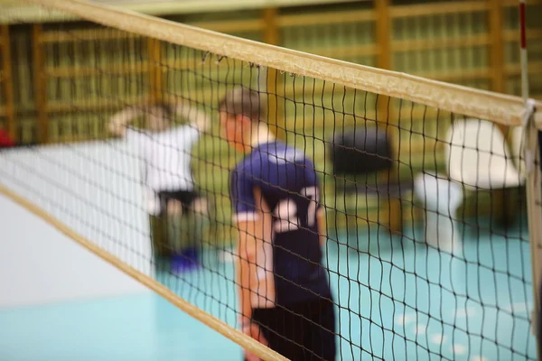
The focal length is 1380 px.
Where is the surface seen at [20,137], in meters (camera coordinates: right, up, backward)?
(-2.78, 0.48, -15.35)

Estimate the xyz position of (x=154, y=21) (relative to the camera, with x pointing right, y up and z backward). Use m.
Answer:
(-0.48, 0.66, -5.73)

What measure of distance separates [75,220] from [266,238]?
17.6 feet

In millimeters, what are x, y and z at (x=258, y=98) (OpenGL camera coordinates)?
(-51, 342, -5781)

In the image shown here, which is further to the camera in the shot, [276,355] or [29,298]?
[29,298]

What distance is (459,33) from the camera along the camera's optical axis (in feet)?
52.1

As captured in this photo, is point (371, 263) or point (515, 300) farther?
point (371, 263)

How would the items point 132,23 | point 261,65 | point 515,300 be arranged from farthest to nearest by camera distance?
point 515,300
point 132,23
point 261,65

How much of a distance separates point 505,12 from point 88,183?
6.65m

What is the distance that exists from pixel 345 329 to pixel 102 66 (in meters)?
7.50

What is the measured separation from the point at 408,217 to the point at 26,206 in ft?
27.7

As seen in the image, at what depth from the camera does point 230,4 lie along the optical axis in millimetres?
14914

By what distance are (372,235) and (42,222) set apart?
557 cm

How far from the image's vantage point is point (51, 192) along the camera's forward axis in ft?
35.9

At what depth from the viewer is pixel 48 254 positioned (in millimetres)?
11016

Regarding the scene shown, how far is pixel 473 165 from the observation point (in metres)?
14.4

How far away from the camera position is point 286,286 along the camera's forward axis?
17.5ft

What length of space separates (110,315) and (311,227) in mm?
5510

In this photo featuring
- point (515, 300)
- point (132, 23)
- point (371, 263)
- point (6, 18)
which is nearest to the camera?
point (132, 23)

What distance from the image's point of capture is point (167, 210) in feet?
42.3

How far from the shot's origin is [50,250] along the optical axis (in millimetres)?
11016

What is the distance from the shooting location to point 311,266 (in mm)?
5348

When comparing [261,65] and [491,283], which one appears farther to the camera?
[491,283]
